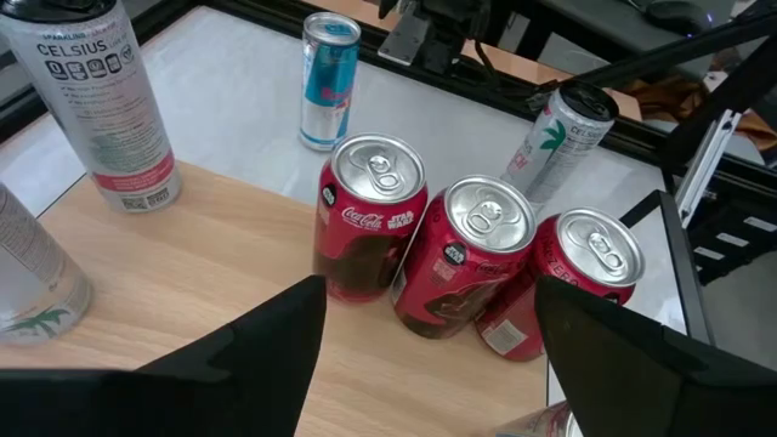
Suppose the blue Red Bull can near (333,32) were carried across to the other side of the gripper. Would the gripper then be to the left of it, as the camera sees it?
Yes

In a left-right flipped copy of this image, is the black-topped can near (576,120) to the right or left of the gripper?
Left

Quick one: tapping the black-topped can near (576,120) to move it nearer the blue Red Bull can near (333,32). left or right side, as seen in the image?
Right

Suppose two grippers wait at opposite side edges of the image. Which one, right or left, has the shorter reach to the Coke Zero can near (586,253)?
Right

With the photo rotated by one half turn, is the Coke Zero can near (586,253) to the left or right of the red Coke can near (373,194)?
Left

